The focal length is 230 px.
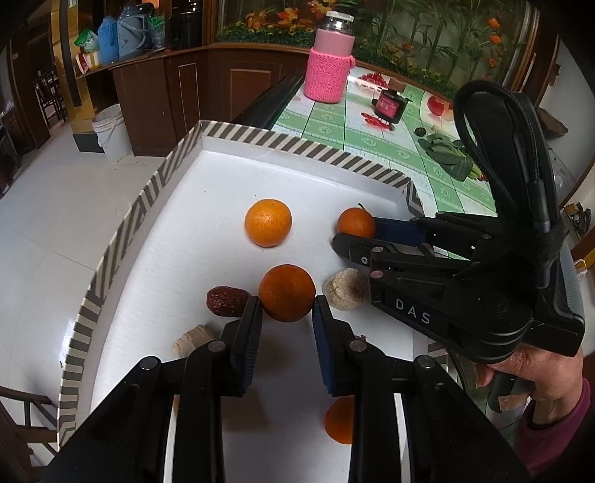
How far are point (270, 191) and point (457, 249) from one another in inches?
6.40

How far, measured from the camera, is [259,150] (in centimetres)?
21.1

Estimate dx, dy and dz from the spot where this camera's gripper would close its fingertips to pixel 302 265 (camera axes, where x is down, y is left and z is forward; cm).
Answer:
(-1.9, -1.2, 3.9)

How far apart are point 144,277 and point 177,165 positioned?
9.7 centimetres

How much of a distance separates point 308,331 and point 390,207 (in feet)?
0.52

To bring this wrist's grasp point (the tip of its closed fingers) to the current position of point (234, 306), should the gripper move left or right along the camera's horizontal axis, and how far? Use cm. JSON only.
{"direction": "left", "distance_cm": 3.0}

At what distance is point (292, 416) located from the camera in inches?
4.36

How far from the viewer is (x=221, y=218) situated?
177 millimetres

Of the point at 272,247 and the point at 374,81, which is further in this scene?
the point at 374,81

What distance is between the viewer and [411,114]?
0.43 m

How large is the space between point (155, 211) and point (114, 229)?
1180 millimetres

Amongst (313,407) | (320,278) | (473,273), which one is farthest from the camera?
(320,278)

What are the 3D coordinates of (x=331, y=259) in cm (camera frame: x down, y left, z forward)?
(1.2, -3.6, 17.7)

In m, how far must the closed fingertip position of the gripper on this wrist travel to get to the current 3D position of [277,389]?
0.06

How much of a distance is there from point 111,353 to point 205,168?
0.585ft

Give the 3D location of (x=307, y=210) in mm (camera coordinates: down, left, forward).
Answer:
(-29, -19, 200)

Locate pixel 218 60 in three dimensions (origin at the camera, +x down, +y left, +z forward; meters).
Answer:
(-1.007, 0.374, 0.915)

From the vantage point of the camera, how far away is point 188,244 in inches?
6.26

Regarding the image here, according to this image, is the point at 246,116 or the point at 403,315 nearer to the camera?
the point at 403,315

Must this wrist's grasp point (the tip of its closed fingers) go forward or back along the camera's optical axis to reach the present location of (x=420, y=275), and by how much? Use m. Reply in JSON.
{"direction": "back", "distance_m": 0.035}

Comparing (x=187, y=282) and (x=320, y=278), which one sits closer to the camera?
(x=187, y=282)

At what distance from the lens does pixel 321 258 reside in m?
0.18

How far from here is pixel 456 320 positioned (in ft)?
0.21

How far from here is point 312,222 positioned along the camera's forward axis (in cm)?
19.3

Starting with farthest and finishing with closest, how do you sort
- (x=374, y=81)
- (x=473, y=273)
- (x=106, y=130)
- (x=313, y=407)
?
(x=106, y=130) > (x=374, y=81) > (x=313, y=407) > (x=473, y=273)

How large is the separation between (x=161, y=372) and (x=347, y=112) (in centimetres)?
44.2

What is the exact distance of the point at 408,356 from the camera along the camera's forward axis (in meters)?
0.14
